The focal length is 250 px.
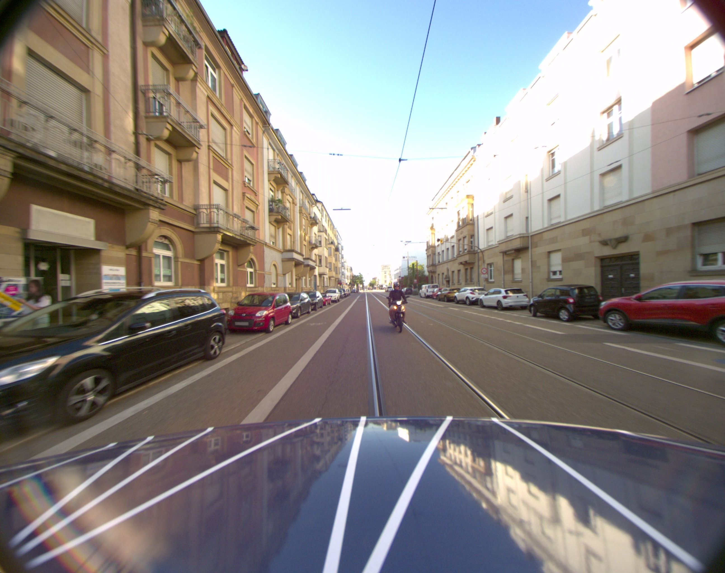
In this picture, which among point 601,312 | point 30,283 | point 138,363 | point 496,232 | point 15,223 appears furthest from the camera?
point 496,232

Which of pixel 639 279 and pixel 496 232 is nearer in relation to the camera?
pixel 639 279

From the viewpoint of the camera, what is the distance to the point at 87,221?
6777mm

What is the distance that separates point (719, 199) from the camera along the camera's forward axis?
884 centimetres

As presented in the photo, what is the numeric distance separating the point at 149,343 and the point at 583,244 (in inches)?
756

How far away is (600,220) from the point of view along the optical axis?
13.3 m

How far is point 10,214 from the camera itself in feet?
17.4

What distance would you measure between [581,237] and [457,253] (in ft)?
65.9

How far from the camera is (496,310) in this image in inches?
715

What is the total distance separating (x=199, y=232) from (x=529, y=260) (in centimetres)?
2133

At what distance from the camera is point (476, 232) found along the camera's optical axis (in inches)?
1116

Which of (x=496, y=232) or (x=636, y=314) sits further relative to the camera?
(x=496, y=232)

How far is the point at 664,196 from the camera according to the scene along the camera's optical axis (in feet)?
34.2

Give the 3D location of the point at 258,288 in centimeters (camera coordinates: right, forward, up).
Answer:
(-743, 1791, 6)

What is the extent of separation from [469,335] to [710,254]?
9382 millimetres

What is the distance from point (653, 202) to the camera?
35.6ft

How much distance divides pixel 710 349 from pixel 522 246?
13819 millimetres

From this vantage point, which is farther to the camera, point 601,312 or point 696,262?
point 696,262

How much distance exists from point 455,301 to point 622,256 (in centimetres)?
1267

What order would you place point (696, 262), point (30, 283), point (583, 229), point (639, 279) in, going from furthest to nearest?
point (583, 229) > point (639, 279) > point (696, 262) > point (30, 283)

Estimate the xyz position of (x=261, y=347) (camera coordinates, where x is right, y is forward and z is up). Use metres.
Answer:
(-3.12, 7.77, -1.78)

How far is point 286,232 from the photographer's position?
23.8 metres

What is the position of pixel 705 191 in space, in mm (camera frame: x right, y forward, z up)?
(12355, 9202, 3520)
